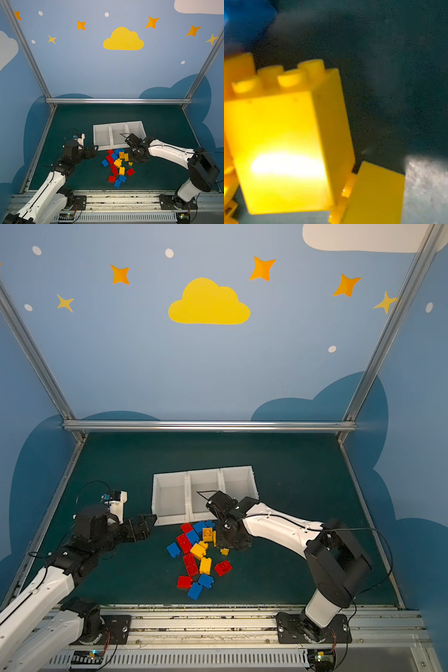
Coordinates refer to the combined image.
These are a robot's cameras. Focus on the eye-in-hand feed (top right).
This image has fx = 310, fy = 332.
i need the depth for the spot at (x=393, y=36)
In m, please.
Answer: 0.113 meters
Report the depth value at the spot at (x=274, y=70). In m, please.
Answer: 0.105 meters
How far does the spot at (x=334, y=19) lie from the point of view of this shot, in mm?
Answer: 117 millimeters
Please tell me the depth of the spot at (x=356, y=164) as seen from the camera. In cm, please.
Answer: 13.2 centimeters
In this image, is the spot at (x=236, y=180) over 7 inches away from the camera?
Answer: no
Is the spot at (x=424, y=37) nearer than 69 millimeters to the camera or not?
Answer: no
